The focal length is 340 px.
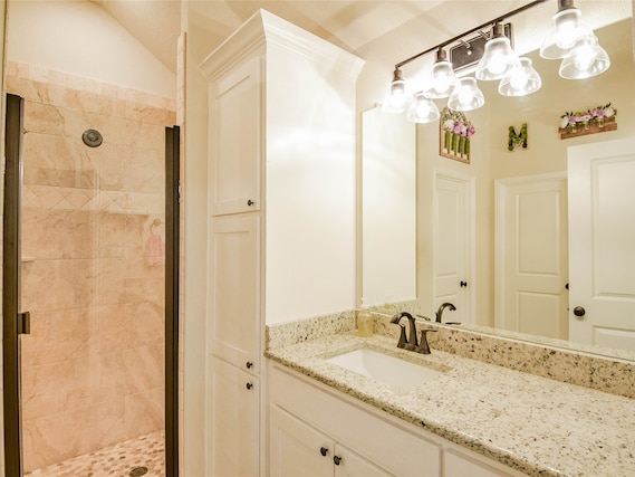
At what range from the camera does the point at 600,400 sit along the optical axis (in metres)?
0.90

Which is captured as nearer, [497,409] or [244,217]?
[497,409]

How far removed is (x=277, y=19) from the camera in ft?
4.43

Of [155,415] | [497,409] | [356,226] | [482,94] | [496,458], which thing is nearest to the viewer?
[496,458]

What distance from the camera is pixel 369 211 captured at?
1685mm

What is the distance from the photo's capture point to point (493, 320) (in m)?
1.25

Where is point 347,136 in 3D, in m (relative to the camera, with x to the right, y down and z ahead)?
(0.15, -0.50, 1.68)

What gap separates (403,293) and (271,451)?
873 mm

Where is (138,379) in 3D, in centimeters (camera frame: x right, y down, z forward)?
(-124, 98, 243)

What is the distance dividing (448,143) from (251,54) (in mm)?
926

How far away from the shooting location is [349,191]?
1.68 m

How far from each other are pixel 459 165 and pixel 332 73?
74 centimetres

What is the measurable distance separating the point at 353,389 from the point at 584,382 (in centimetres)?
70

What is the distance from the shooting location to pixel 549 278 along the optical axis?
1.12m

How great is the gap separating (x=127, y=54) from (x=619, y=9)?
9.23 ft

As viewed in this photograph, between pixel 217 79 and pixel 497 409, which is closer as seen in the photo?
pixel 497 409

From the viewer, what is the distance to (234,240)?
1.57 meters

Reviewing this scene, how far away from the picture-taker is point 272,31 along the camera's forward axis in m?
1.37

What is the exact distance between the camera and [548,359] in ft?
3.50

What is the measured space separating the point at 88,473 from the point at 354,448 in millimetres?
1960

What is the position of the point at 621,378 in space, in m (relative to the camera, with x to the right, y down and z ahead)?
(0.87, 0.40, 0.93)

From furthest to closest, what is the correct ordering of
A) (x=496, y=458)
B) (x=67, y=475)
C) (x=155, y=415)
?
(x=155, y=415) → (x=67, y=475) → (x=496, y=458)
